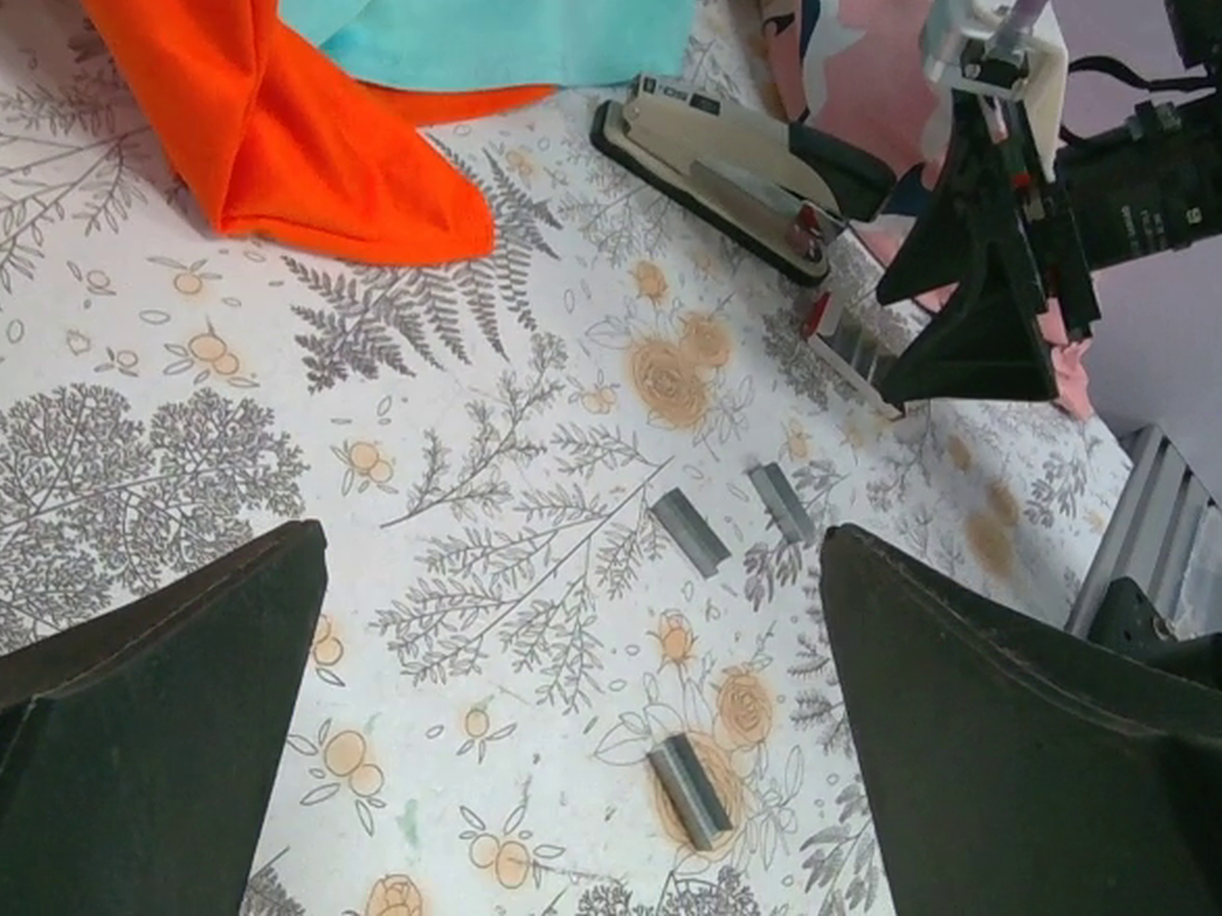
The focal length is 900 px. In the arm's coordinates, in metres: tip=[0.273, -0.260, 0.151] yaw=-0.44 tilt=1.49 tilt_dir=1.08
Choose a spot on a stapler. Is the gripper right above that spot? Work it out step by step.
Stapler: pixel (762, 175)
Spot straight below the gripper: (303, 735)
Error right in the picture ≈ 0.169 m
Error up in the picture ≈ 0.294 m
Picture right, in the arm's axes = (cos(yaw), sin(yaw)) = (cos(-0.44), sin(-0.44)) = (0.905, -0.426)
Picture up, in the arm's axes = (-sin(yaw), cos(yaw)) = (0.426, 0.905)
Move = error right × picture right + error up × picture up = 0.169 × (0.905, -0.426) + 0.294 × (0.426, 0.905) = (0.278, 0.194) m
Target = tip + move = (0.273, -0.260) + (0.278, 0.194) = (0.551, -0.066) m
Length of the move = √(0.278² + 0.194²) = 0.339 m
Lined up (within 0.02 m)? 0.339 ≥ 0.02, so no
